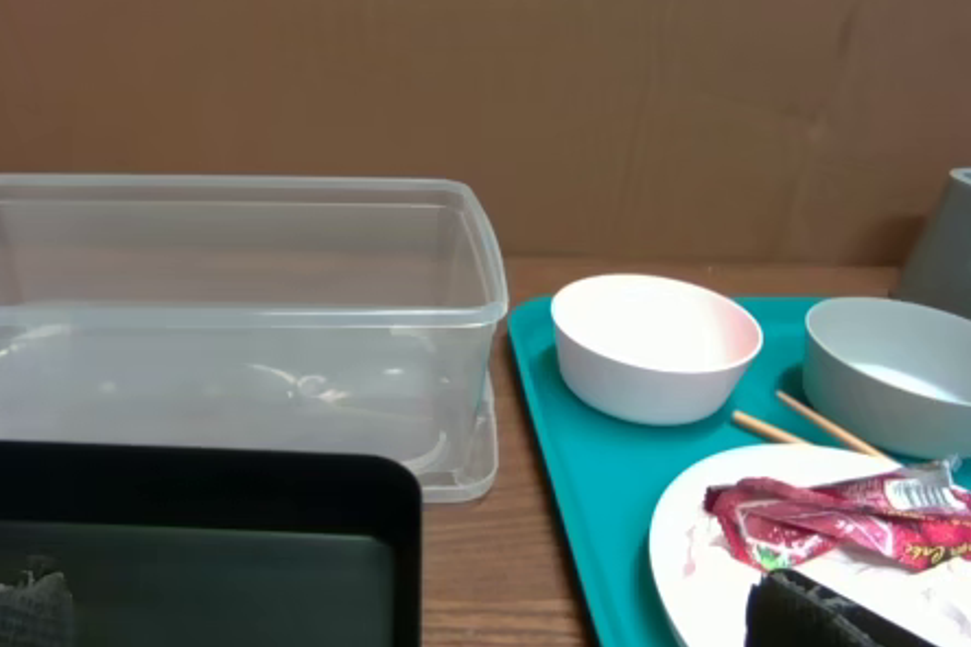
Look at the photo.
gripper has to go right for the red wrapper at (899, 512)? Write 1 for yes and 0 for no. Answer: 1
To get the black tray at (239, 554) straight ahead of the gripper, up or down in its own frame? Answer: It's down in the gripper's frame.
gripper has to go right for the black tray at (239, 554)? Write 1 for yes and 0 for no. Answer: 0
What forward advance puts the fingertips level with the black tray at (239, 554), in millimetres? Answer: Roughly 171 mm.
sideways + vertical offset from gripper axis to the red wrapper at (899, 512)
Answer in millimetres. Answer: Shift 206 mm right and 121 mm down.
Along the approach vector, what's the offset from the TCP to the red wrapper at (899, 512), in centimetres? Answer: The red wrapper at (899, 512) is 16.6 cm ahead.
